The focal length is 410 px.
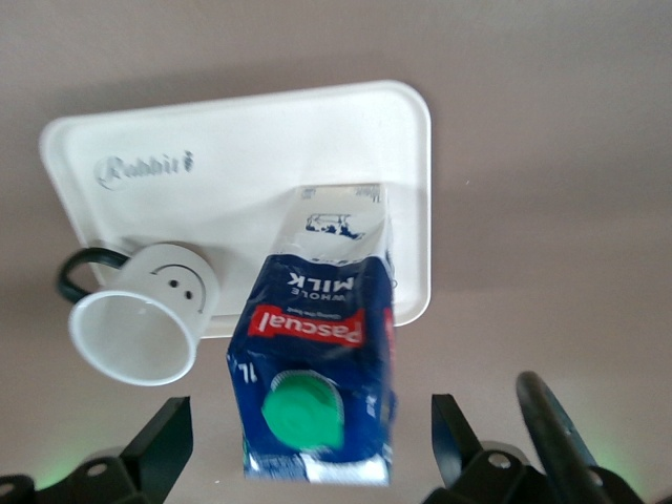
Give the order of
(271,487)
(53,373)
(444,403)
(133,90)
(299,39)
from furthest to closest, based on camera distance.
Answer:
(271,487) → (53,373) → (133,90) → (299,39) → (444,403)

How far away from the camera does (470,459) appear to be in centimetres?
11.1

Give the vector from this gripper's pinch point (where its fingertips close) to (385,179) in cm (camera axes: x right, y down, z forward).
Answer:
(4.9, -12.1, 16.7)

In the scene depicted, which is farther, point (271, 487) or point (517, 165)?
point (271, 487)

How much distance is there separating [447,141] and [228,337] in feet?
0.95

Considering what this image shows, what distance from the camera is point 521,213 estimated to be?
0.35 m

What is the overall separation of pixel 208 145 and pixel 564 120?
0.28m

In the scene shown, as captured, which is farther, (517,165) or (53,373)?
(53,373)

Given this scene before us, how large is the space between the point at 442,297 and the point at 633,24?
25.3cm

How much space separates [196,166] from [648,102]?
35.3 cm

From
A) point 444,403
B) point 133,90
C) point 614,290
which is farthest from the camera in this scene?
point 614,290

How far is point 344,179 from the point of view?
0.33 m

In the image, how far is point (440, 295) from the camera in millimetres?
393

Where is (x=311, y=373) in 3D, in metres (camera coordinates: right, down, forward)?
(-0.010, 0.045, 0.152)

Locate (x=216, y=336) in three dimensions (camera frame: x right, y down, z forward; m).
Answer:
(-0.127, 0.086, 0.423)

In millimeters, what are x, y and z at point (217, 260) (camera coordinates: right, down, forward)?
(-112, 7, 379)

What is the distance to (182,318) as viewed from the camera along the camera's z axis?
0.31 m

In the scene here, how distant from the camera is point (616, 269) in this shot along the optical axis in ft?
1.22

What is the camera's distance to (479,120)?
31.3 cm

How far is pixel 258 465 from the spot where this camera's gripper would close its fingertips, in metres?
0.04

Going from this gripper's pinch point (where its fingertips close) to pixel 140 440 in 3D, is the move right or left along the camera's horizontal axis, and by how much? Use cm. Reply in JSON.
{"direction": "left", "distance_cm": 4.7}

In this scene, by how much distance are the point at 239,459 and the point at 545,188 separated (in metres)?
0.48

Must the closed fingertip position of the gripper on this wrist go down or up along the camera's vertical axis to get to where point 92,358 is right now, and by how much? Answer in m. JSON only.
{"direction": "down", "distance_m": 0.024}

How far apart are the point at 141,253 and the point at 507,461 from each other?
1.124ft

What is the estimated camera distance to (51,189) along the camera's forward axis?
355 mm

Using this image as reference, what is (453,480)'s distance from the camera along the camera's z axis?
0.12 meters

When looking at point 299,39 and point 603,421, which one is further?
point 603,421
